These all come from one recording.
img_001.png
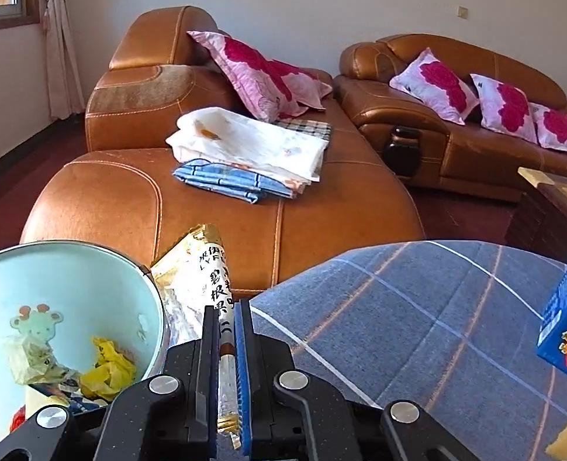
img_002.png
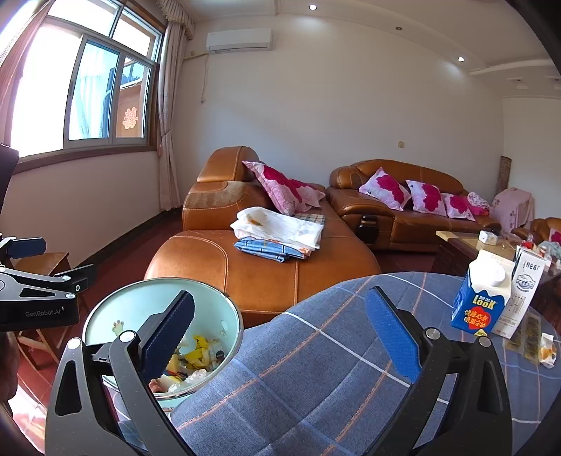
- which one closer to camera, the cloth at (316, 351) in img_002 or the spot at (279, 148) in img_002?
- The cloth at (316, 351) in img_002 is the nearer one.
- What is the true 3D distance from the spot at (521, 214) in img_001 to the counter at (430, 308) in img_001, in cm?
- About 128.6 cm.
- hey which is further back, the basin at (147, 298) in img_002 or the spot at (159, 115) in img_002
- The spot at (159, 115) in img_002 is the more distant one.
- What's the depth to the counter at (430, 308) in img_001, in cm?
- Somewhere near 25.9 cm.
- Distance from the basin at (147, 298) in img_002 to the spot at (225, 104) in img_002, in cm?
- Approximately 258.4 cm.
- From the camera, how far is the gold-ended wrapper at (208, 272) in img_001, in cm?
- 15.2 cm.
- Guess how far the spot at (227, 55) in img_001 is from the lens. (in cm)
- That's 124.3 cm.
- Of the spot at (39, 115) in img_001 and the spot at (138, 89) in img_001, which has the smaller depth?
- The spot at (138, 89) in img_001 is closer to the camera.
